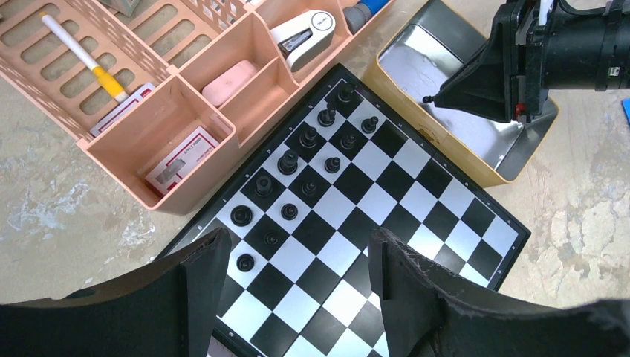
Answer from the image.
Q1. Which sits further from the lens, the spot at (463, 92) or the spot at (561, 192)? Reply in plain English.
A1. The spot at (561, 192) is farther.

Q2. In this photo, does the spot at (402, 294) lie less than 2 in from the point the shot was taken from?
A2. no

Q3. What's the depth of the spot at (571, 50) in this frame? Reply in plain English.
A3. It's 8.8 in away.

Q4. What's the camera's distance to the spot at (160, 110)? Reply in plain English.
A4. 9.9 in.

Q5. Give the 3D distance separating the spot at (287, 152) and the spot at (561, 192). Reply in plain English.
A5. ~13.4 in

Q6. From where this photo was taken, how far away is the spot at (287, 152)? Reply in plain English.
A6. It's roughly 10.9 in from the lens.

